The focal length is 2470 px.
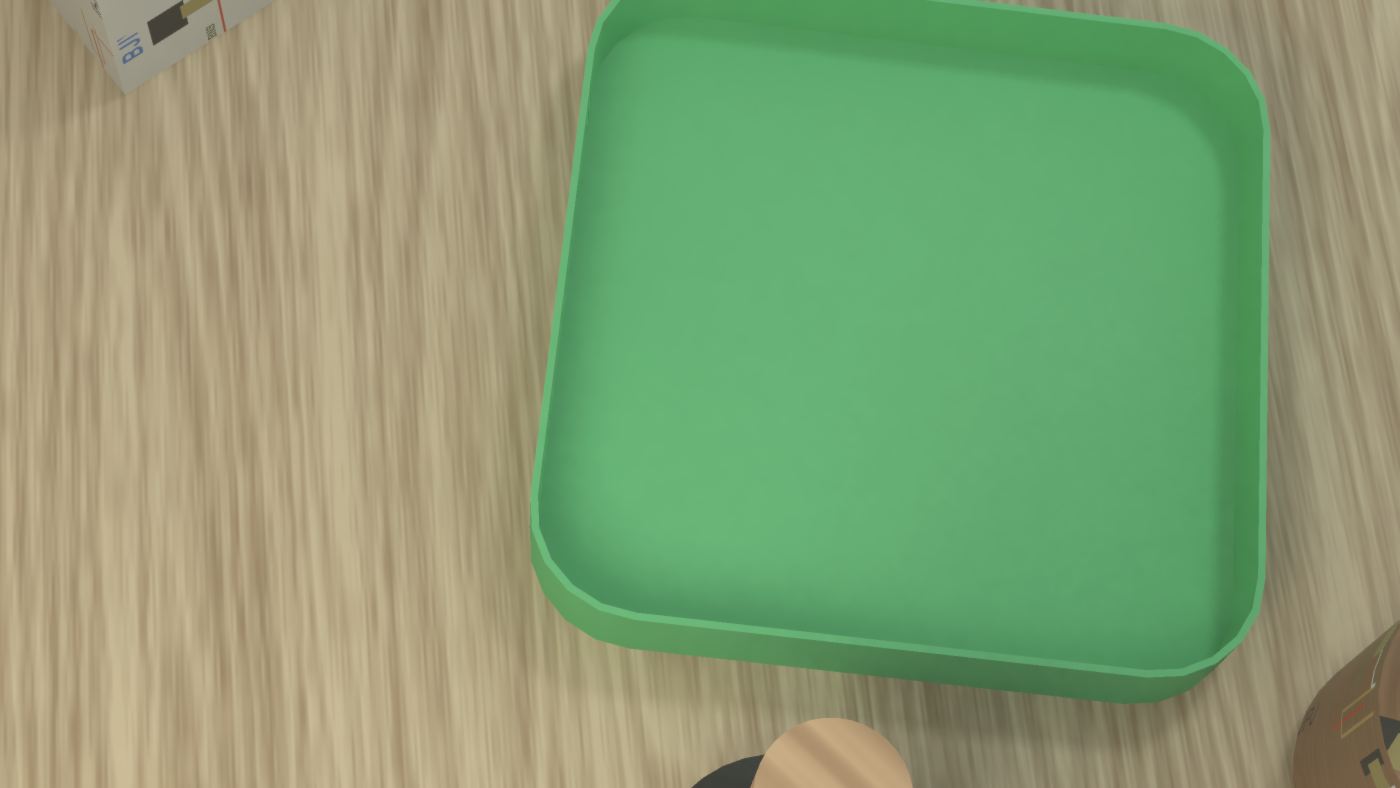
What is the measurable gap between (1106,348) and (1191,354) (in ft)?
0.086

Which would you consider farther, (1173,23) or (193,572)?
(1173,23)

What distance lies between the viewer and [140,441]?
0.718 m

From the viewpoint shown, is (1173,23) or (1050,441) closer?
(1050,441)

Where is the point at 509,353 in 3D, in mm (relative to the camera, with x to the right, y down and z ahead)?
(-57, -12, 737)

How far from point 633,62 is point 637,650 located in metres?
0.189

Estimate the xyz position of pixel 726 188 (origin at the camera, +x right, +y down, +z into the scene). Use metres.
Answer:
(0.008, -0.063, 0.759)

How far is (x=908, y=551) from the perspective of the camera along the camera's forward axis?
2.361ft

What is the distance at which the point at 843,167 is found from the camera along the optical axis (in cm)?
76.4

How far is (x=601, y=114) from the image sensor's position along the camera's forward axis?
765mm

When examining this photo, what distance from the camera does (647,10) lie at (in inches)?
30.28

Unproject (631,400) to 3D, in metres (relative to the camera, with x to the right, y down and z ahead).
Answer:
(-0.020, 0.002, 0.731)

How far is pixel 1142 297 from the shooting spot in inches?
29.72

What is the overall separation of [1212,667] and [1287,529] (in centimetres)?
6.5

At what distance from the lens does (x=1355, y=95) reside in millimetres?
790

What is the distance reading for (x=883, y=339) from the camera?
0.744 m

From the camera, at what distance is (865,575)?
2.349 feet

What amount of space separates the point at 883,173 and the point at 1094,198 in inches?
2.60

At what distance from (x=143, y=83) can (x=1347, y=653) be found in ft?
1.317

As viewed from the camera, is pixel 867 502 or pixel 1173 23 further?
pixel 1173 23

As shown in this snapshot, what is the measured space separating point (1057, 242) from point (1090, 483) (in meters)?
0.079
